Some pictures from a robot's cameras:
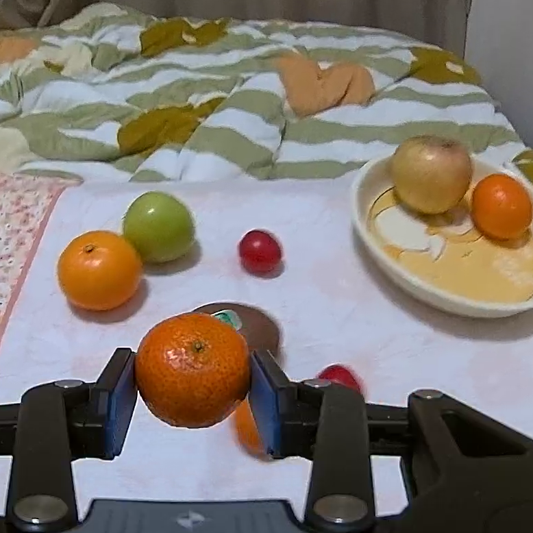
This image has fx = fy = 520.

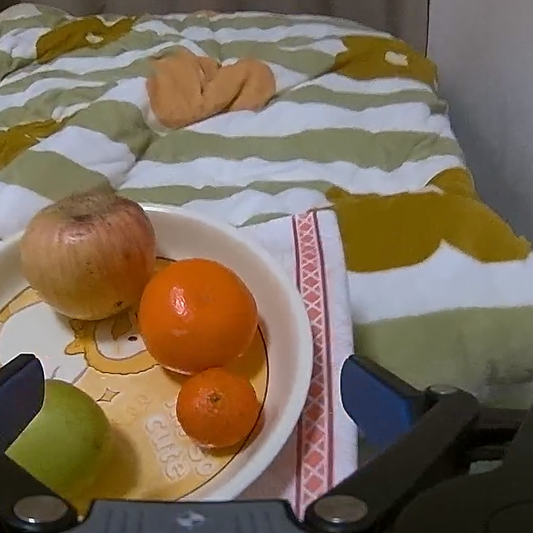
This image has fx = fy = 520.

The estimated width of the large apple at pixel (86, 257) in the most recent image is 7.2 cm.
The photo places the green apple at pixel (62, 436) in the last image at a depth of 18.7 cm.
